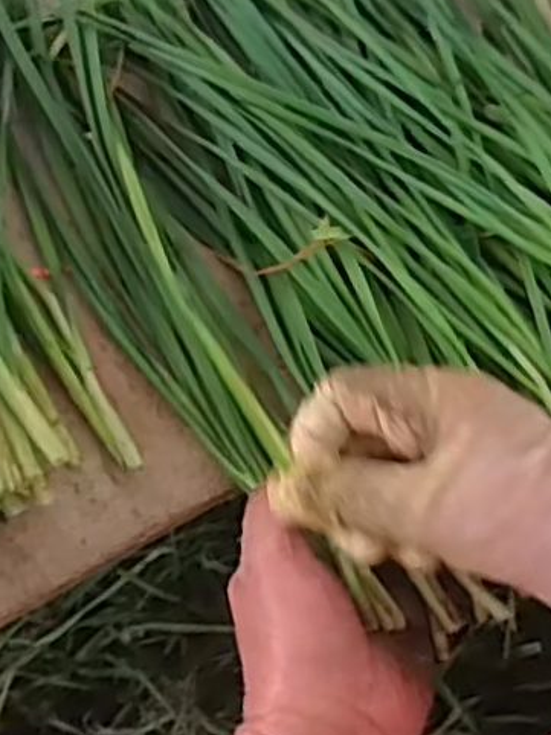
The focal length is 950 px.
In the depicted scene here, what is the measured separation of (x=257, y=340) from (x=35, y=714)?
1.422ft

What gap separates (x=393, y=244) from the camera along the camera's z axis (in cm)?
40.1

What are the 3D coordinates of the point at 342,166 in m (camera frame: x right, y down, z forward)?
(0.029, -0.088, 0.412)

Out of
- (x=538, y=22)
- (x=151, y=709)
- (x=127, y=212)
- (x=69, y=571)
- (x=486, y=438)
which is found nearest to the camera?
(x=486, y=438)

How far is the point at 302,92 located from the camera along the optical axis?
16.88 inches

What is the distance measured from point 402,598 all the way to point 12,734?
447 mm

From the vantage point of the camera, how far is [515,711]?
620mm

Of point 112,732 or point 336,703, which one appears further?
point 112,732

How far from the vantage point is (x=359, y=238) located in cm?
39.5

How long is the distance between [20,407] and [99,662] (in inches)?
15.24

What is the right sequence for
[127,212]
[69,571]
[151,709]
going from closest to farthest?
[69,571]
[127,212]
[151,709]

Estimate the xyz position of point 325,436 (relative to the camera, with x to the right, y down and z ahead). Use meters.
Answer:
(0.017, 0.023, 0.323)

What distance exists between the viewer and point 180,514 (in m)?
0.390

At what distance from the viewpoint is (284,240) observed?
15.96 inches

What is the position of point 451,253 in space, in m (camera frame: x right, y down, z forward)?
(0.074, -0.048, 0.400)

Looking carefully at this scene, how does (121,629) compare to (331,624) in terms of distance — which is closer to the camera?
(331,624)

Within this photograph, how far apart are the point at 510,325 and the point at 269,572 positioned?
0.144m

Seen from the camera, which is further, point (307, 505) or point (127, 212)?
point (127, 212)

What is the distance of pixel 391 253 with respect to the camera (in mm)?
396

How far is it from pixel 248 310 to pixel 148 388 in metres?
0.054

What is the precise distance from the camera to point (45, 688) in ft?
2.288

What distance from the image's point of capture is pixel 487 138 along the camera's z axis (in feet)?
1.346

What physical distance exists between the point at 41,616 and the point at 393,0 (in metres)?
0.504
